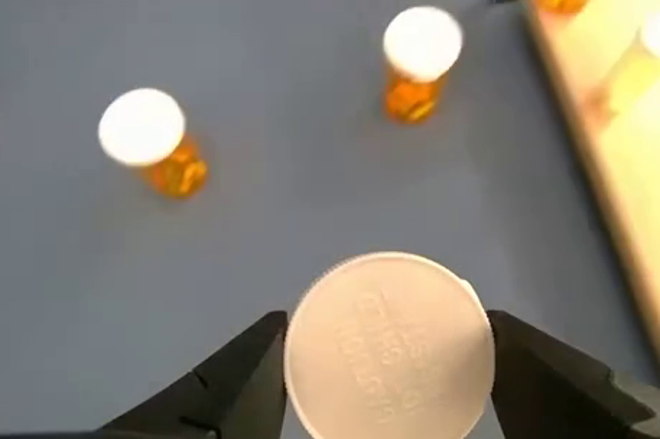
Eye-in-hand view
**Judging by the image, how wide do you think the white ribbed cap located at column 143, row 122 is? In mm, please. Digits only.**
47

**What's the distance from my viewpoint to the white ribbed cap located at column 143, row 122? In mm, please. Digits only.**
263

